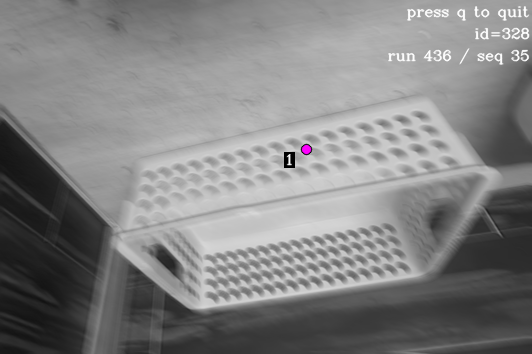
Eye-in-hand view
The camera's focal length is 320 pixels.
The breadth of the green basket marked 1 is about 0.289 m.
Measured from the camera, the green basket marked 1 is 0.278 m away.
